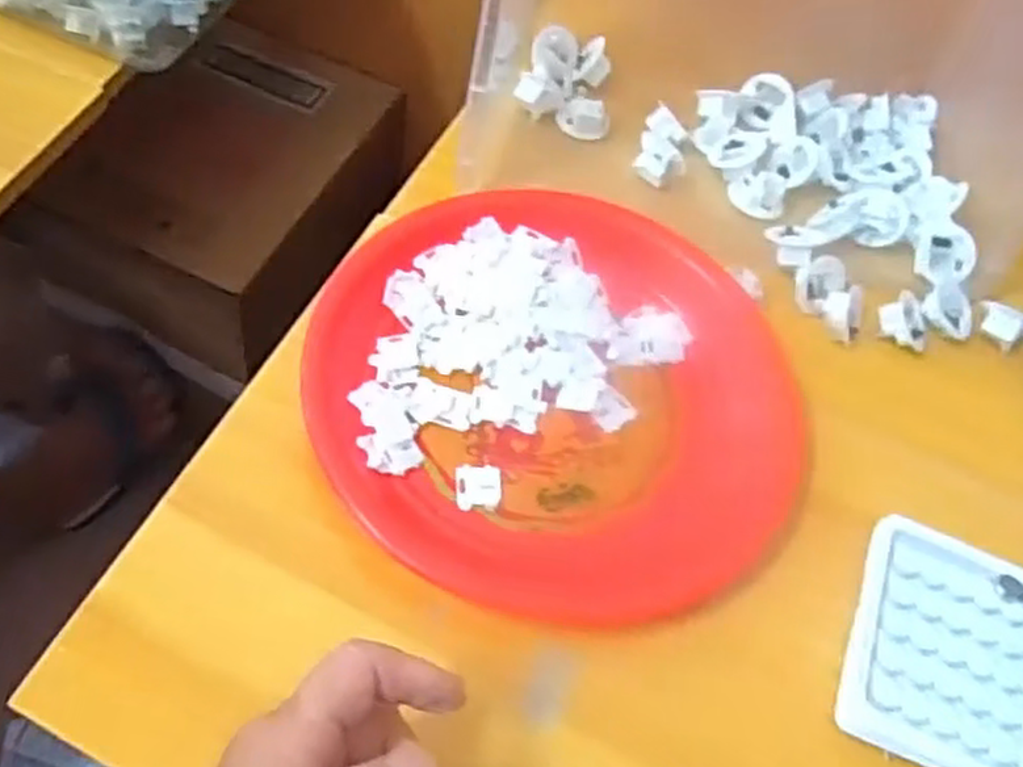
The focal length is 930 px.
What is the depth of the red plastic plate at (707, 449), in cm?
45.1
